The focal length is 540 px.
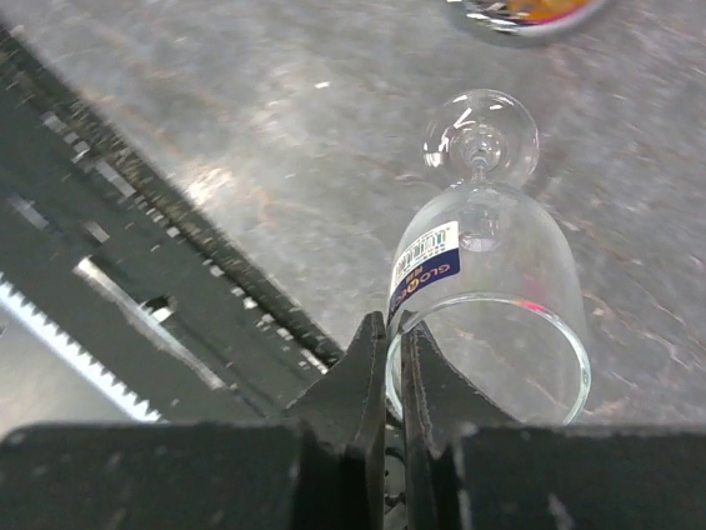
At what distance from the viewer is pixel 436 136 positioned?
1.222 feet

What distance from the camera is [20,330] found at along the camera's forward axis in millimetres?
417

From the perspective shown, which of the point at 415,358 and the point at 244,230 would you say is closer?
the point at 415,358

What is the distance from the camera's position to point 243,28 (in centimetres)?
37.6

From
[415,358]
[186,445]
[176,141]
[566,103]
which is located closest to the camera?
[186,445]

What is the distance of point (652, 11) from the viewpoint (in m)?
0.35

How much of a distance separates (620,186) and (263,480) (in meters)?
0.39

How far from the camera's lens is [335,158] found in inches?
15.01

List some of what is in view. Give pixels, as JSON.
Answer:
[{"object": "clear wine glass", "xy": [486, 285]}]

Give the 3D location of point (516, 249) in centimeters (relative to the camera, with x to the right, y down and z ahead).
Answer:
(4.6, -0.4, 14.6)

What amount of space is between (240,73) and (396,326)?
0.30 m

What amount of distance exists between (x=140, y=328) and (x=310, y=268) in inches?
5.21

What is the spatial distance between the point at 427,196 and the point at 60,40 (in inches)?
10.91

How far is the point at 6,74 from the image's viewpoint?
395 mm

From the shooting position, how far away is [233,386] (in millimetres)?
407

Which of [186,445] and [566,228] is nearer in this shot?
[186,445]

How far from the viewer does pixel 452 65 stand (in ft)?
1.20

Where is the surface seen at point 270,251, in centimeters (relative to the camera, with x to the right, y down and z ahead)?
(-5.8, -0.9, 39.4)
